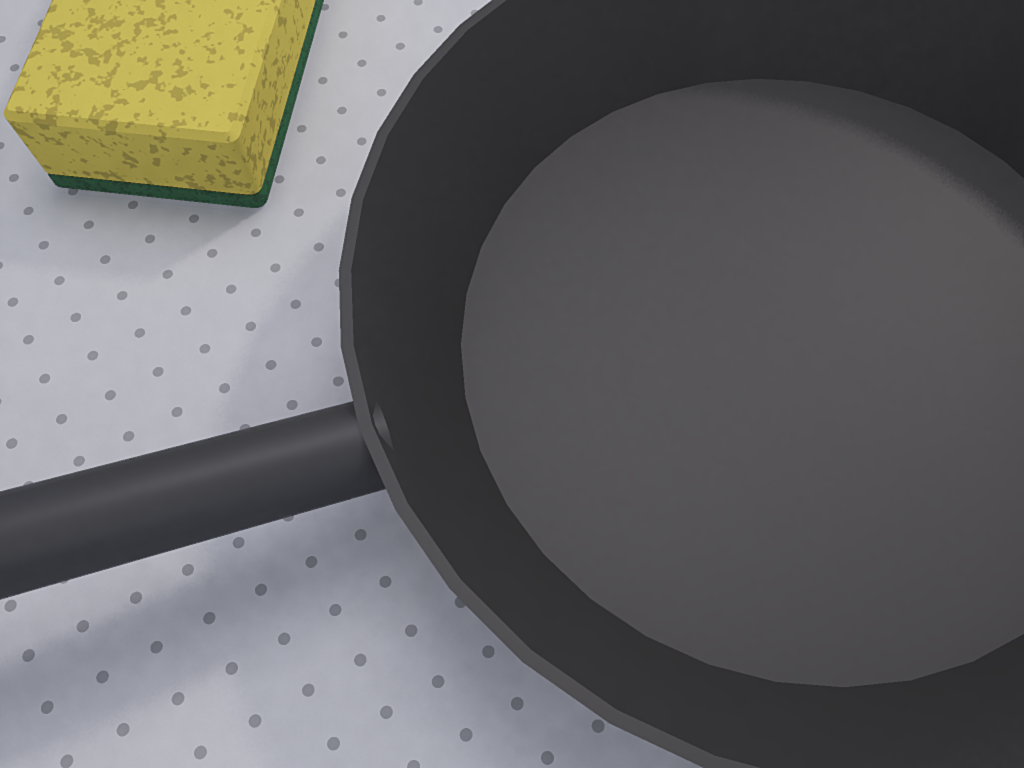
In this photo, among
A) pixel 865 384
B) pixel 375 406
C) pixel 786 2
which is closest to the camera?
pixel 375 406

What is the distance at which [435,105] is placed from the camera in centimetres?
25.9

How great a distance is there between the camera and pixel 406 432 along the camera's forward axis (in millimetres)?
226

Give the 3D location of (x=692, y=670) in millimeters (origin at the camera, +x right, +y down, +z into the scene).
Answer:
(42, 67, 224)

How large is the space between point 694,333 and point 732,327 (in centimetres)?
1.1

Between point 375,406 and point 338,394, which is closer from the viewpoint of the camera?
point 375,406

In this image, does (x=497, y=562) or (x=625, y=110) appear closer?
(x=497, y=562)

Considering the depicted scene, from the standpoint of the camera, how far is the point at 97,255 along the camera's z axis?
11.26 inches

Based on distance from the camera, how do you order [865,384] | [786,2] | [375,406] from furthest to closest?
[786,2] → [865,384] → [375,406]

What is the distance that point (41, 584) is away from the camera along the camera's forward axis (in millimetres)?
198

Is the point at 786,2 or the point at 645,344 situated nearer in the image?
the point at 645,344

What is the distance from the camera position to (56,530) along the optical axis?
19.4 cm

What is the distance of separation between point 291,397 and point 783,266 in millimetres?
145

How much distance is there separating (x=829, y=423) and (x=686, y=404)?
38 millimetres

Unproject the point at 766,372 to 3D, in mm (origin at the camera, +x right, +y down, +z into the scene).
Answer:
(70, -3, 264)

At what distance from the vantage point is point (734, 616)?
23.7 cm

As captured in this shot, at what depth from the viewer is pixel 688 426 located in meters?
0.257

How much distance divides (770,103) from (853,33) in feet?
0.103

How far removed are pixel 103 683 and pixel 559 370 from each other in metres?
0.140

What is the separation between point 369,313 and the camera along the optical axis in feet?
0.762

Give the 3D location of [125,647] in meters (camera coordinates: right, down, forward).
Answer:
(-0.096, 0.066, 0.239)

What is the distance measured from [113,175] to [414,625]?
6.32 inches

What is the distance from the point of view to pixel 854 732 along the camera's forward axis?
20.6 cm
